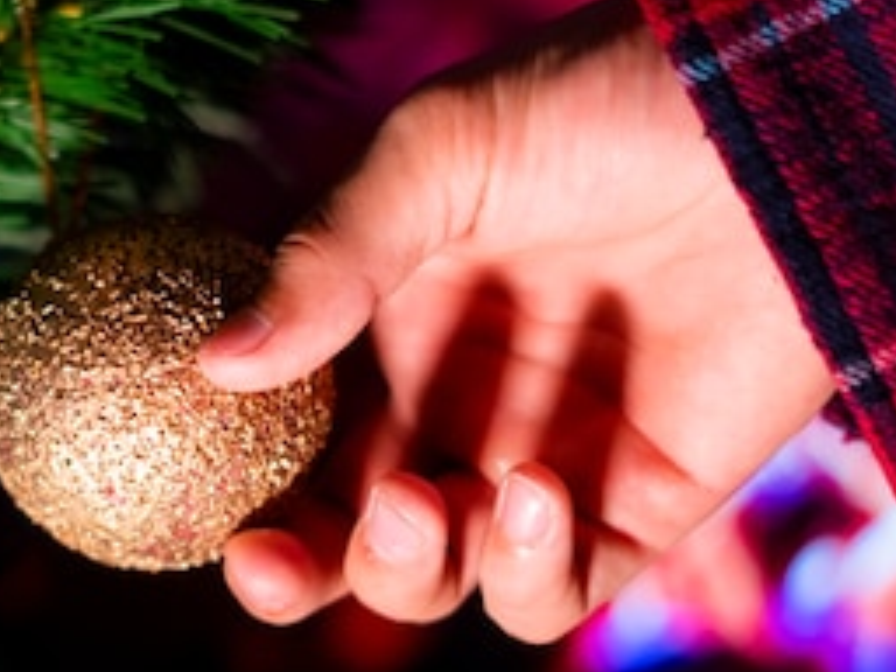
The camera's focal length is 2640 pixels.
How far from the camera would you say the gold glitter ornament located at 138,397 is? Answer: 423 millimeters
